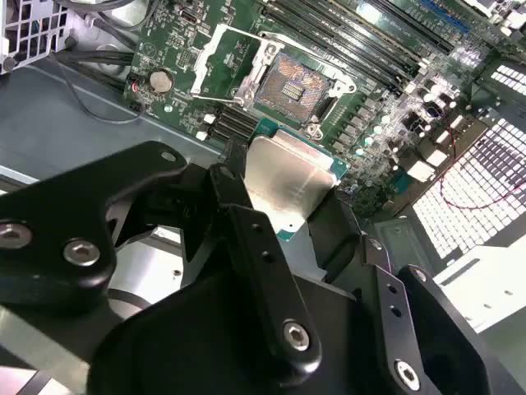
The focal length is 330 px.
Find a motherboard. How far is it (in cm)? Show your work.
Location: (370, 78)
Endpoints: (148, 109), (470, 109)
Size in the image = 470 - 148 = 322 px
Actual size: about 30.8 cm
Depth = focal length * actual size / size in the image = 330 * 30.8 / 322 = 31.6 cm
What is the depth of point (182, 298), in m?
0.069
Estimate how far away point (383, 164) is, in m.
0.351
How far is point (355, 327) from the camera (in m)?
0.083
